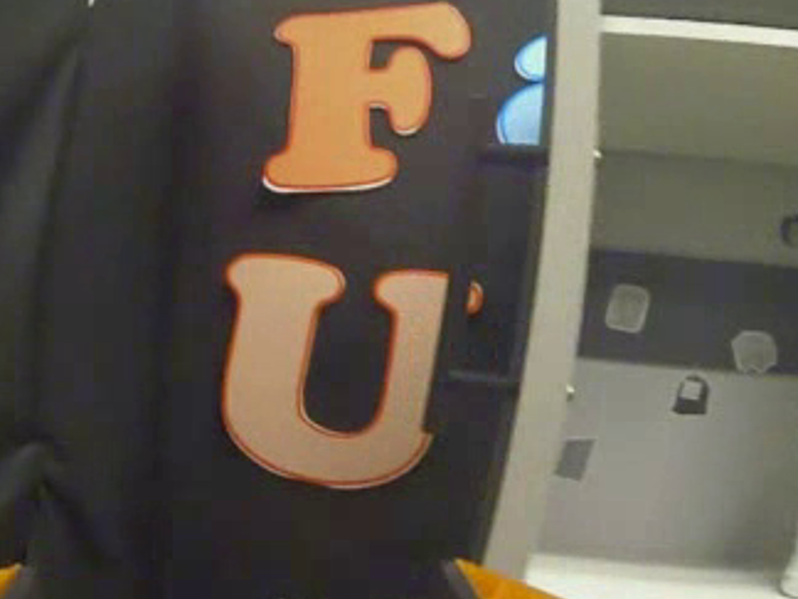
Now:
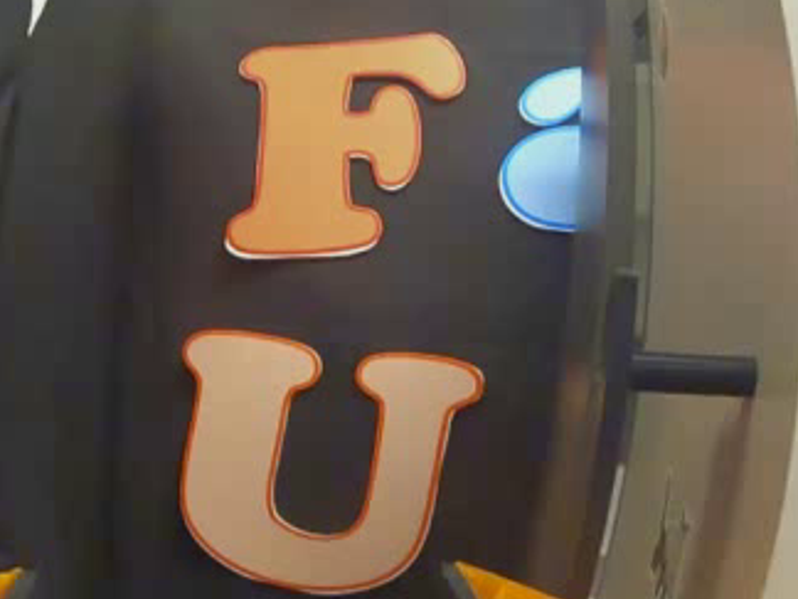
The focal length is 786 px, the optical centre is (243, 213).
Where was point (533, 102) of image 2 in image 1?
[526, 60]
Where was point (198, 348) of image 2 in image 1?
[239, 270]
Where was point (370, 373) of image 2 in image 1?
[386, 288]
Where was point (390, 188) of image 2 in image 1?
[404, 133]
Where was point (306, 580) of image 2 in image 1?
[329, 475]
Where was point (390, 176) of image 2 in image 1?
[404, 122]
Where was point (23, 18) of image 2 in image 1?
out of view
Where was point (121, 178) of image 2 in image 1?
[170, 128]
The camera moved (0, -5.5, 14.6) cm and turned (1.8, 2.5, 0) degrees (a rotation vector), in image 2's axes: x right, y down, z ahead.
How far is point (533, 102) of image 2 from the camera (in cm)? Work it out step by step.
In image 1: (526, 60)
Lens distortion: too large to triangulate
Estimated depth ≈ 86.9 cm
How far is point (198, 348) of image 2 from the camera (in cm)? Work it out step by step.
In image 1: (239, 270)
Lens distortion: too large to triangulate
Estimated depth ≈ 90.3 cm
